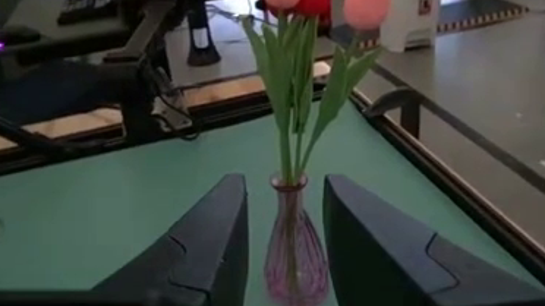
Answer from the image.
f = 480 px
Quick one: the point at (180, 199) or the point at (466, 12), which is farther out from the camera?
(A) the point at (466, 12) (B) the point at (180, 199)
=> A
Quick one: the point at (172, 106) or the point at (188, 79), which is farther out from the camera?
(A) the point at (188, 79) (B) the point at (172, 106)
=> A
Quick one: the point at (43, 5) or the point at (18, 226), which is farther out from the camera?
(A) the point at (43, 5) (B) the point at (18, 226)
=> A
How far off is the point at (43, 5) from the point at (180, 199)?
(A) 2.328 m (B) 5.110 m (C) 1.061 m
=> C
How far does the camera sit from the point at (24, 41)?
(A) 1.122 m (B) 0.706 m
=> A
